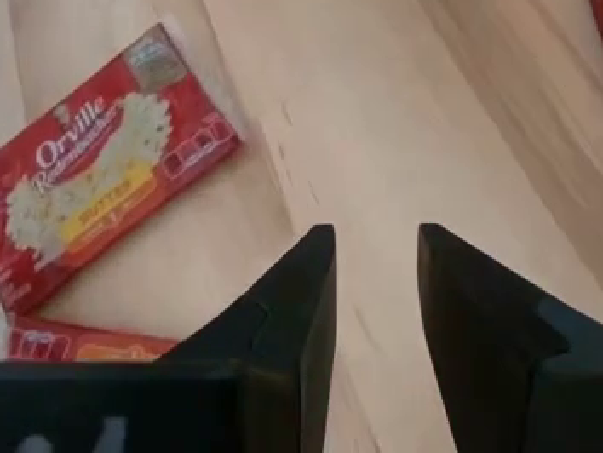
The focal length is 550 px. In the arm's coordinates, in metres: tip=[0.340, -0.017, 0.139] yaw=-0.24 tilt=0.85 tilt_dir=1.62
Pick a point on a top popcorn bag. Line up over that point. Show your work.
Top popcorn bag: at (126, 140)
Going straight down, the gripper lands at: (456, 333)
Error right in the picture ≈ -0.169 m
Error up in the picture ≈ 0.105 m
Picture right, in the arm's axes = (cos(yaw), sin(yaw)) = (cos(-0.24), sin(-0.24)) = (0.971, -0.238)
Picture up, in the arm's axes = (-sin(yaw), cos(yaw)) = (0.238, 0.971)
Move = error right × picture right + error up × picture up = -0.169 × (0.971, -0.238) + 0.105 × (0.238, 0.971) = (-0.139, 0.142) m
Target = tip + move = (0.340, -0.017) + (-0.139, 0.142) = (0.201, 0.125) m
Length of the move = √((-0.139)² + 0.142²) = 0.199 m
Lined up before moving (within 0.02 m)? 0.199 ≥ 0.02, so no
